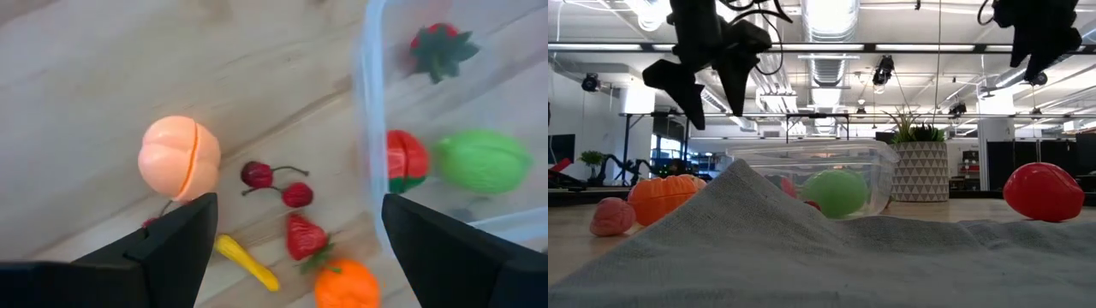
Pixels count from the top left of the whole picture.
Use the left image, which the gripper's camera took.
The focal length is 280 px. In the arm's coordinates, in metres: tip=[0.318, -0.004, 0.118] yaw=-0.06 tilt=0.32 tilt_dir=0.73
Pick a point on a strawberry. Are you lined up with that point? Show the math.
Strawberry: pixel (306, 237)
Going straight down, the gripper lands at: (260, 166)
Error right in the picture ≈ 0.032 m
Error up in the picture ≈ -0.054 m
Picture right, in the arm's axes = (cos(yaw), sin(yaw)) = (cos(-0.06), sin(-0.06)) = (0.998, -0.060)
Picture up, in the arm's axes = (-sin(yaw), cos(yaw)) = (0.060, 0.998)
Move = error right × picture right + error up × picture up = 0.032 × (0.998, -0.060) + (-0.054) × (0.060, 0.998) = (0.029, -0.056) m
New position = tip + move = (0.318, -0.004) + (0.029, -0.056) = (0.347, -0.060) m
Distance to move = √(0.029² + (-0.056)²) = 0.063 m
Lined up (within 0.02 m)? 0.063 ≥ 0.02, so no
